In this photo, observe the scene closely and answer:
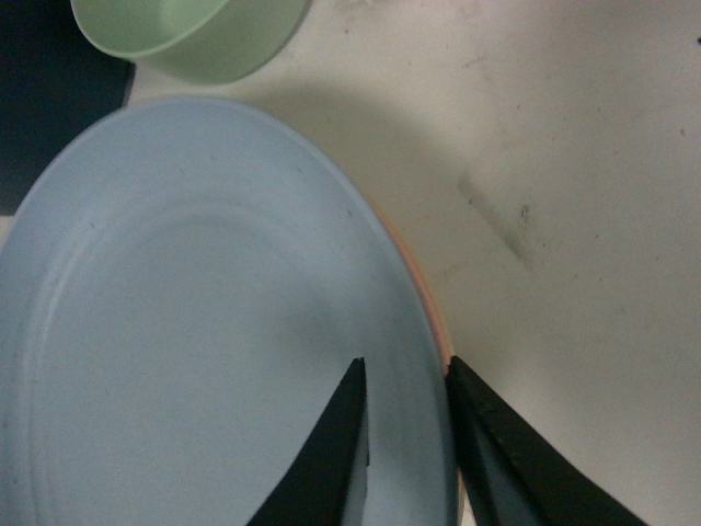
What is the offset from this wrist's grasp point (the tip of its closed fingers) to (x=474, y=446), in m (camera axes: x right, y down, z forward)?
(0.015, 0.010, -0.020)

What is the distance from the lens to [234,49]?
0.185m

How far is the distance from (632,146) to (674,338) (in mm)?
60

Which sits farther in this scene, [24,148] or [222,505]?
[24,148]

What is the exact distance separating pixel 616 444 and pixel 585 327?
0.035 metres

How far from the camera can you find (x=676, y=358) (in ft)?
0.411

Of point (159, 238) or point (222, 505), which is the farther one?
point (159, 238)

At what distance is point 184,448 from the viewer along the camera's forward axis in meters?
0.155

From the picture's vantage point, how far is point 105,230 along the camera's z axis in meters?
0.181

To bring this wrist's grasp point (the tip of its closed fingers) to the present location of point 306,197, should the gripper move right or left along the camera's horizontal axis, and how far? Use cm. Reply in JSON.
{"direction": "left", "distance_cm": 2.2}

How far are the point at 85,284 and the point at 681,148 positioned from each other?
0.227 m

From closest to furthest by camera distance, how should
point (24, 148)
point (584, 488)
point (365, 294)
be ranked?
point (584, 488) → point (365, 294) → point (24, 148)

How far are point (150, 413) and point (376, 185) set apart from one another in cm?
12.3

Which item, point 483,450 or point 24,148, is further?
point 24,148

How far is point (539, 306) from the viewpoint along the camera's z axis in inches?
5.58

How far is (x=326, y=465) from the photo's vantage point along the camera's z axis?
0.220 ft

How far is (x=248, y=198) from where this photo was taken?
15.0 cm

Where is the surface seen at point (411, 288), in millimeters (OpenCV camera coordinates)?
(16, 6, 119)

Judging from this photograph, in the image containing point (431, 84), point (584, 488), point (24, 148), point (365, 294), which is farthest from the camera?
point (24, 148)

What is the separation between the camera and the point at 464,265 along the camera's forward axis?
0.504ft

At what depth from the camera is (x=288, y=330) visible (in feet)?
0.476

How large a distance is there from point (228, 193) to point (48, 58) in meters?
0.132

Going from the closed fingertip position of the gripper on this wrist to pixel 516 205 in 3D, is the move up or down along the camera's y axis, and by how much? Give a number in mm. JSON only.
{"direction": "up", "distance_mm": 44}

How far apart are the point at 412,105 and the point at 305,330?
0.320 feet

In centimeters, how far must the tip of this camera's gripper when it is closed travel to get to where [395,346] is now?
2.1

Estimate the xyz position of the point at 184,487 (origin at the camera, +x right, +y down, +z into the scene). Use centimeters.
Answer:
(-5.9, 7.7, 15.3)

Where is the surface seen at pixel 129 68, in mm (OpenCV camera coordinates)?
(-123, -110, 239)
